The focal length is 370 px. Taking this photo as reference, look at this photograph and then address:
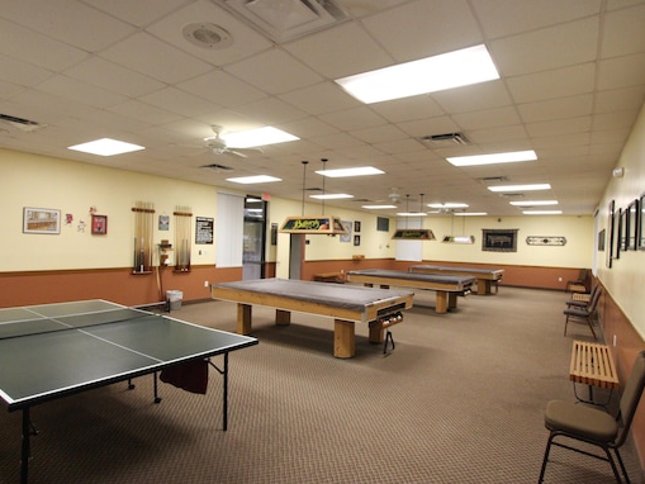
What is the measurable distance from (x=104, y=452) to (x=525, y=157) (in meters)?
5.95

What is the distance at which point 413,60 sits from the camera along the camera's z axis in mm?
2691

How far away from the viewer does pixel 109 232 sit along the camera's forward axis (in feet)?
24.7

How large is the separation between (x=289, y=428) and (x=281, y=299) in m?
2.58

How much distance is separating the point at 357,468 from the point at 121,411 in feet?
7.51

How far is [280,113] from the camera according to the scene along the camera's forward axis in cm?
399

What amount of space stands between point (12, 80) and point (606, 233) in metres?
8.35

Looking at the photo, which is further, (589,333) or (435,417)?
(589,333)

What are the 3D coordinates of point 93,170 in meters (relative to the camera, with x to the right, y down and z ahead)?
(-4.25, -1.33, 7.28)

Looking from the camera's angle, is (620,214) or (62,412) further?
(620,214)

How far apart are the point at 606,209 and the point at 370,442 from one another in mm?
6725

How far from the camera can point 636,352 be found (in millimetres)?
2777

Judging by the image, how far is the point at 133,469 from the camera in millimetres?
2582

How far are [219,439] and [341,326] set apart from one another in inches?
93.1

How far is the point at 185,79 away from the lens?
3.28 meters

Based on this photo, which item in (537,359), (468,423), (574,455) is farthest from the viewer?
(537,359)

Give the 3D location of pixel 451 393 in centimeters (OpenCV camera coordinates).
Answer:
(141, 165, 383)

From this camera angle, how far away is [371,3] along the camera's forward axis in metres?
2.08

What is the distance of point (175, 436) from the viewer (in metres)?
3.02

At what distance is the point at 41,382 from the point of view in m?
2.18

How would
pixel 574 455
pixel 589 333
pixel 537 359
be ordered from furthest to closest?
pixel 589 333 → pixel 537 359 → pixel 574 455

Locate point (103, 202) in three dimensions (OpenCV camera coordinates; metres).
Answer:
(-4.17, -0.75, 7.43)

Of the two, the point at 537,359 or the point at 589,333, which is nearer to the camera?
the point at 537,359
